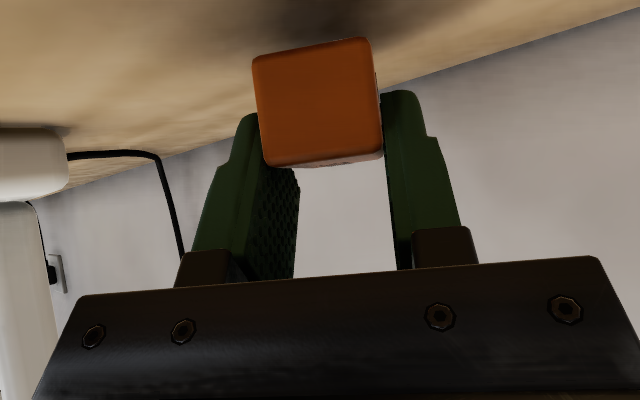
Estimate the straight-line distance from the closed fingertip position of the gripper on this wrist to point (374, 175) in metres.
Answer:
0.13

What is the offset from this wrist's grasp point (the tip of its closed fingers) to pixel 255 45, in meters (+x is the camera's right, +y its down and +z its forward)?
(-0.027, -0.036, 0.004)

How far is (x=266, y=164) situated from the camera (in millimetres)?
109

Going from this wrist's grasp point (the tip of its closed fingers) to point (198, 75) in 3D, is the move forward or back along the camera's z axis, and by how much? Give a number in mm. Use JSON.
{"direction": "forward", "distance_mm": 28}

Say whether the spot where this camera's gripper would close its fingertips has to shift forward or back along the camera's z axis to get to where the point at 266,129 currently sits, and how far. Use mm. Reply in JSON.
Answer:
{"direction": "back", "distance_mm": 28}

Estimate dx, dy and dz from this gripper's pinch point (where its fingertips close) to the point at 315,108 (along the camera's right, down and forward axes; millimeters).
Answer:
(-6, -6, -31)

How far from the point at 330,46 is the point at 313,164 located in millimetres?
33

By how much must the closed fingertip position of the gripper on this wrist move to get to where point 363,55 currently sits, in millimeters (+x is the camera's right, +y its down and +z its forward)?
(6, -18, -34)

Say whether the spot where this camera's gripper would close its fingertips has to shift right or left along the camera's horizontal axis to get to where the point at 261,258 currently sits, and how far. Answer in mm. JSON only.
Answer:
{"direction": "left", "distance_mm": 19}

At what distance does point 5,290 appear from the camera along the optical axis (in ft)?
0.73

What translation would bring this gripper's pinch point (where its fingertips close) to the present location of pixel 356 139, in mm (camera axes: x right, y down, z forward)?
(4, 2, -32)

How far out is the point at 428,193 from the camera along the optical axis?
85 mm

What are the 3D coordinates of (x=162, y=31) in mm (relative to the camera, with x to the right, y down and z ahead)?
(-45, -49, 113)

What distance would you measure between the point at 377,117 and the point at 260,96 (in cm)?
3.1

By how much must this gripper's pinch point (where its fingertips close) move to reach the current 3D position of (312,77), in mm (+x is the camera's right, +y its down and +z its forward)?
(-7, -14, -31)

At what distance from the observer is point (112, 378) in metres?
0.07

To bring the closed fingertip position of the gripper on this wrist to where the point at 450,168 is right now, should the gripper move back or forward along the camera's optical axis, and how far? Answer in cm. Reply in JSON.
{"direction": "forward", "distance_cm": 8.8}

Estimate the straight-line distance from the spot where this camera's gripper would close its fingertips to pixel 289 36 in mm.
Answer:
40

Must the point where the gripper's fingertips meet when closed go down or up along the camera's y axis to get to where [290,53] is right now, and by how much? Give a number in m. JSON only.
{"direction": "up", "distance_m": 0.020}
